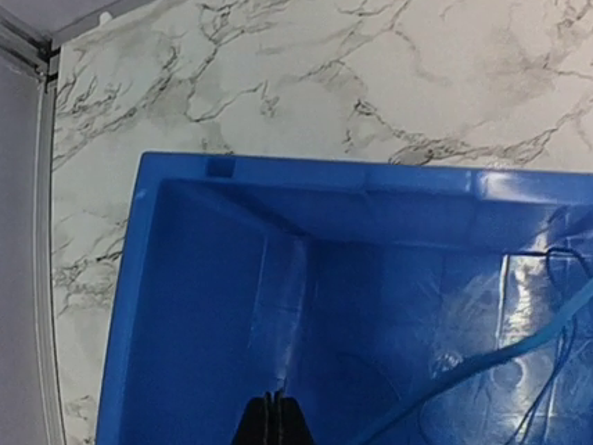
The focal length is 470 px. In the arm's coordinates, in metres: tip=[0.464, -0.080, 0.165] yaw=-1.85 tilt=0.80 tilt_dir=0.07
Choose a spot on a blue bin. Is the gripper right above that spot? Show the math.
Blue bin: at (372, 180)
Spot straight below the gripper: (374, 356)
Error right in the picture ≈ 0.018 m
Error up in the picture ≈ 0.065 m
Picture right, in the arm's axes = (cos(yaw), sin(yaw)) = (cos(-1.85), sin(-1.85)) = (-0.276, -0.961)
Picture up, in the arm's axes = (-sin(yaw), cos(yaw)) = (0.961, -0.276)
Move = error right * picture right + error up * picture up = 0.018 * (-0.276, -0.961) + 0.065 * (0.961, -0.276) = (0.057, -0.035) m
Target = tip + move = (0.464, -0.080) + (0.057, -0.035) = (0.521, -0.115) m
Length of the move = sqrt(0.057^2 + (-0.035)^2) = 0.067 m
Lined up (within 0.02 m)? 0.067 >= 0.02, so no
